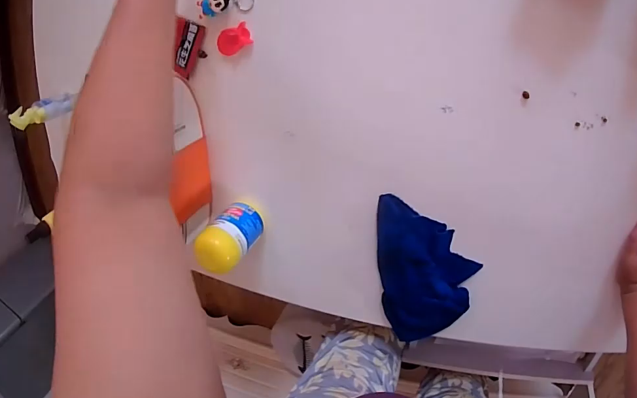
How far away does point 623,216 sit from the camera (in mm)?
387

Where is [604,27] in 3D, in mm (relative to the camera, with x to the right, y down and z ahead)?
(294, -176, 310)

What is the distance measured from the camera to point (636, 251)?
378 mm

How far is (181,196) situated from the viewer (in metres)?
0.517

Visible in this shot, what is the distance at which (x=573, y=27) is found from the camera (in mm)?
322

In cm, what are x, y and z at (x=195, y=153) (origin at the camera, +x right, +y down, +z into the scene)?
(-16.9, -5.9, 52.6)

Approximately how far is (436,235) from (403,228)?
1.71 inches

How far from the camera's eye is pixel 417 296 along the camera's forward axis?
49.3cm

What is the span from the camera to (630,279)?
0.388 m

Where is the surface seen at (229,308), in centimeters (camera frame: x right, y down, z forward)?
(-34.8, 42.1, 148.3)

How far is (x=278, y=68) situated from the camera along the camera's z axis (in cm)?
46.4

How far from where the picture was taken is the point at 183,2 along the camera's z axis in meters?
0.450

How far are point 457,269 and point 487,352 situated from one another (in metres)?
0.384

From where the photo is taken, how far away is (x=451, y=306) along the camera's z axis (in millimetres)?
501
